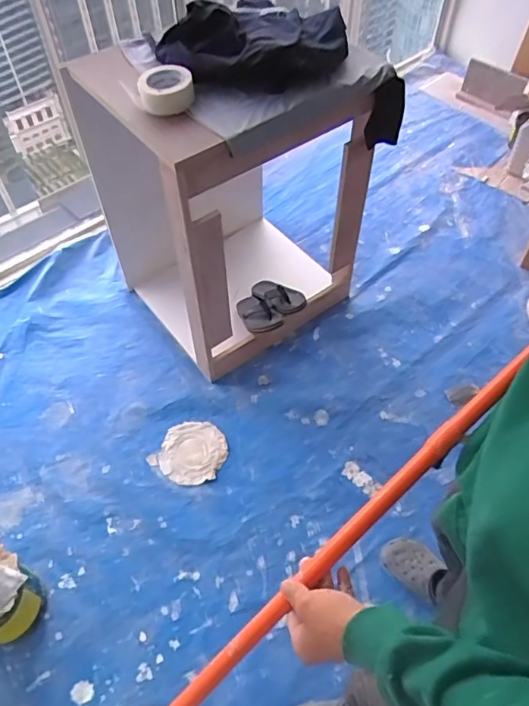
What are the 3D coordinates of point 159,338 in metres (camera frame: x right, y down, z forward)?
(-0.340, -0.049, 1.703)

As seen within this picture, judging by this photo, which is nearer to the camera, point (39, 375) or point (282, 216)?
point (39, 375)

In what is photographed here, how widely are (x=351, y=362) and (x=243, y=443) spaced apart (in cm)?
42.5

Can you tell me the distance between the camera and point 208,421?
4.975 feet

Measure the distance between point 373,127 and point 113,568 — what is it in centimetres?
123.9

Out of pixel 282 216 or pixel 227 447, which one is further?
pixel 282 216

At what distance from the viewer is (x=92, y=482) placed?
143.0 cm

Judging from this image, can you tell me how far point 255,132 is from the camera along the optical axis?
1042 millimetres

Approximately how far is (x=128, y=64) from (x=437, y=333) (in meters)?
1.171

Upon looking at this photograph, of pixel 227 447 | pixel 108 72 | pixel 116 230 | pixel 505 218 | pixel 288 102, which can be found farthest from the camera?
pixel 505 218

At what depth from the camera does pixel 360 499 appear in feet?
4.531

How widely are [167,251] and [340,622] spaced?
158.1cm

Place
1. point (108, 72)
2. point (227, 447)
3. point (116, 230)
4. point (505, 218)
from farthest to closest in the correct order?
point (505, 218)
point (116, 230)
point (227, 447)
point (108, 72)

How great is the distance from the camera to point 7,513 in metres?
1.382

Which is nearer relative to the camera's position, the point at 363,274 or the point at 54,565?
the point at 54,565

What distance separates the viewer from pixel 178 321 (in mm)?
1750

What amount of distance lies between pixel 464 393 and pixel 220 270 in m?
0.796

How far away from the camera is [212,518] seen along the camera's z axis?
1377 mm

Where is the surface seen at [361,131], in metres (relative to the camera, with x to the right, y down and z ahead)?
(0.236, -0.538, 1.269)

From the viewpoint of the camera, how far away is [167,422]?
4.985ft

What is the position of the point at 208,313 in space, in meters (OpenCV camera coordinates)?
(-0.146, -0.105, 1.379)

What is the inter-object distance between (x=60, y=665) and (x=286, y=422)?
0.788 metres

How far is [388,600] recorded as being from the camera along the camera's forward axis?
1.232m
